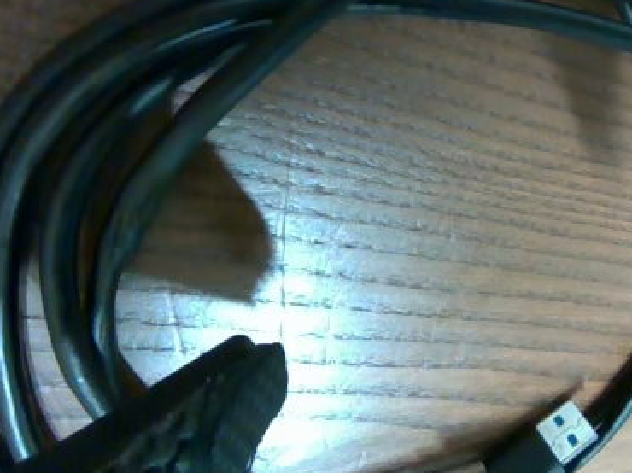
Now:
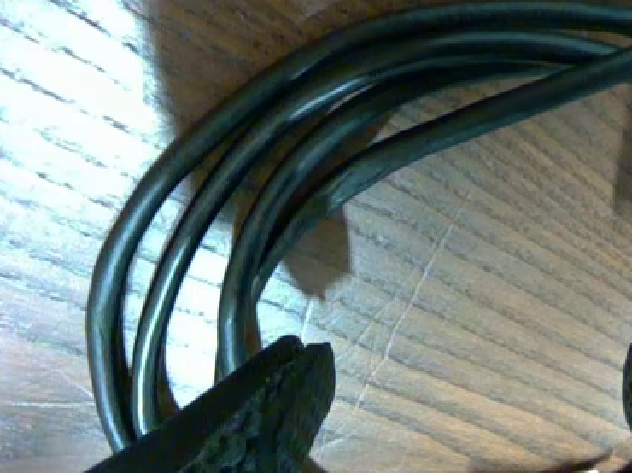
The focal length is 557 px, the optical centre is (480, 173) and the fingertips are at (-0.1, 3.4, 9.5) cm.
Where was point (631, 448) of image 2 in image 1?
[603, 369]
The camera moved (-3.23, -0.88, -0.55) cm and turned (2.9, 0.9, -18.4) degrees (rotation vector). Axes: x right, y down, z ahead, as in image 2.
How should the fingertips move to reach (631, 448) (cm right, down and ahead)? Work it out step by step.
In image 1: (603, 369)
Lens distortion: small
With the camera's turn undone = (603, 369) rotated by (-2.9, -0.9, 18.4) degrees = (523, 429)
Parallax in x = 523 − 631 = -108 px
Pixels from centre = 523 − 480 = 43 px
Depth = (focal length × move right − pixels from centre × move ahead) / parallax = (557 × (-3.23) − 43 × (-0.55)) / (-108) = (-1799.11 − (-23.65)) / (-108) = -1775.46 / (-108) = 16.4 cm
Right of the camera = (x − centre x) × depth / focal length = (631 − 480) × 16.4 / 557 = 4.4 cm
Down from the camera = (y − centre y) × depth / focal length = (448 − 173) × 16.4 / 557 = 8.1 cm
Offset = (right, down, depth) − fingertips = (4.4, 8.1, 16.4) − (-0.1, 3.4, 9.5) = (4.5, 4.7, 6.9) cm
Between the fingers? no
